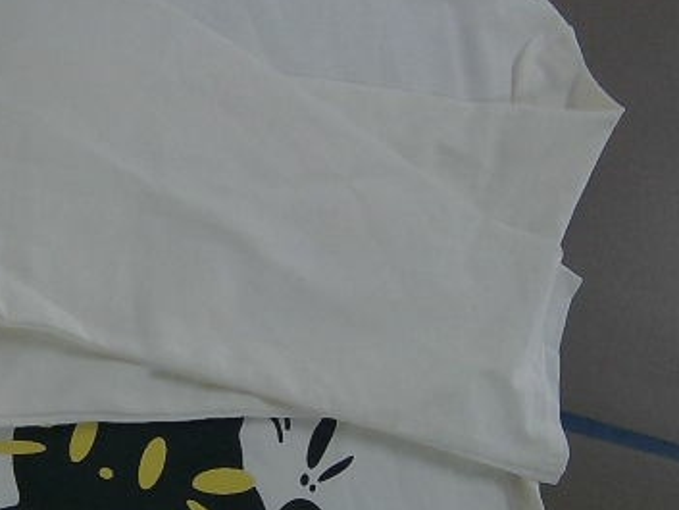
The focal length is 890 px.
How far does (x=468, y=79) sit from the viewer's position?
0.47 metres

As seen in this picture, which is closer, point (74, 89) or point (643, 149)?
point (74, 89)

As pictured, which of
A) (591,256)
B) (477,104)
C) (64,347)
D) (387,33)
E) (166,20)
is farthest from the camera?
(591,256)

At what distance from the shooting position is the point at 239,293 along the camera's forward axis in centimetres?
36.3

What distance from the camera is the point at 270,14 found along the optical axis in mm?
389

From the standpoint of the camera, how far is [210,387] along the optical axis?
350 mm

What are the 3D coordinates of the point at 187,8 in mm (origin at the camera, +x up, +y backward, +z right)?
(99, -361, -61)

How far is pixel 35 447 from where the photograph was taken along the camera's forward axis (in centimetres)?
30.0

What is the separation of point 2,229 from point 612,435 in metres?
0.38

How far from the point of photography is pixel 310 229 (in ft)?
1.29

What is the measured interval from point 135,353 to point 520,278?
0.24 meters

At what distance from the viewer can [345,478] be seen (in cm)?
39.4

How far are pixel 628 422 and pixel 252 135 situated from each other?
306mm

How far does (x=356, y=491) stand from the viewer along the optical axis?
398 millimetres

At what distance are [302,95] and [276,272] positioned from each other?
8.1 cm

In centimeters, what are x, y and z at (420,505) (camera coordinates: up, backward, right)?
(-11.8, -42.3, 3.8)

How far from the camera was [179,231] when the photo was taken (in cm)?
34.7

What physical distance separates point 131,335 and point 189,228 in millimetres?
50

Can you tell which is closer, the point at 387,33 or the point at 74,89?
the point at 74,89

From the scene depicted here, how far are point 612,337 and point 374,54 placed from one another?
9.09 inches

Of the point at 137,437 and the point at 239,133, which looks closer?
the point at 137,437

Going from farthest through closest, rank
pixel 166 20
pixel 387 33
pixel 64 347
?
pixel 387 33, pixel 166 20, pixel 64 347

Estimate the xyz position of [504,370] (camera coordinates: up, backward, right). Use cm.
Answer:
(-6.0, -47.3, 8.5)
